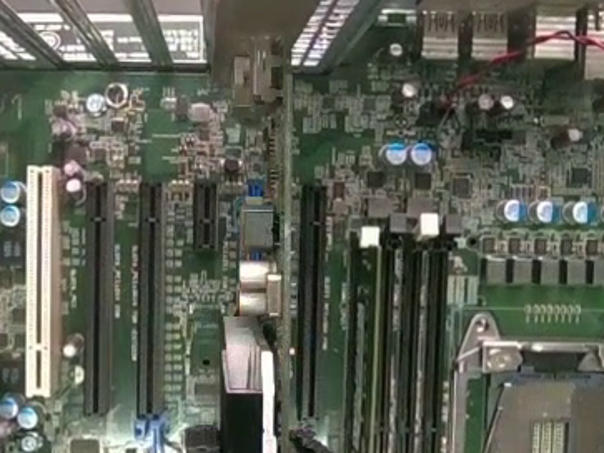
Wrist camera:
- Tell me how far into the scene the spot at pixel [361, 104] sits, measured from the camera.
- 26 cm
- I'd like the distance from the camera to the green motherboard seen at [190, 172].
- 25 cm
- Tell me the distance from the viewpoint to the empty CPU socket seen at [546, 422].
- 27 cm
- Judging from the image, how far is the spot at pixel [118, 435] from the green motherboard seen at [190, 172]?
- 11 cm
